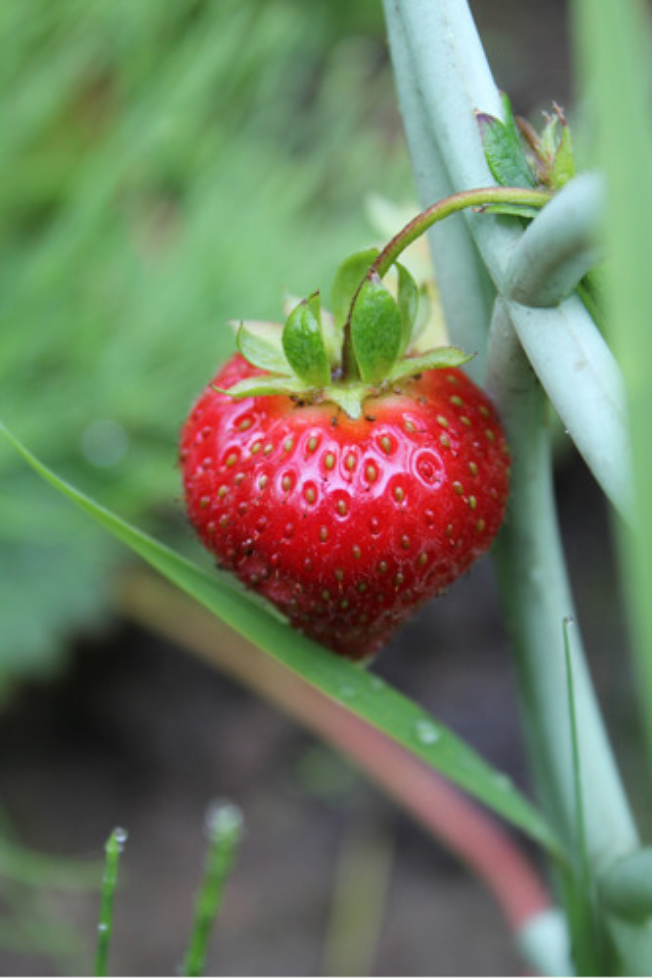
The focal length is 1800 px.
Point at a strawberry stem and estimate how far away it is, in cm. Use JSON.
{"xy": [421, 228], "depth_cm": 16.3}
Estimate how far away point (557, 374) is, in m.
0.159
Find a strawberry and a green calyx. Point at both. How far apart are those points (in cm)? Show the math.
Strawberry: pixel (345, 472), depth ≈ 17.9 cm
Green calyx: pixel (343, 341), depth ≈ 18.2 cm
Difference across the image ≈ 1.3 cm
Depth difference = 18.2 - 17.9 = 0.3 cm
Distance = √(difference across the image² + depth difference²) = √(1.3² + 0.3²) = 1.3 cm
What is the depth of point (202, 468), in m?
0.189
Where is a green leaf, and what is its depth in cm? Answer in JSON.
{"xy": [376, 331], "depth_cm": 17.4}
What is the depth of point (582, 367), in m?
0.159
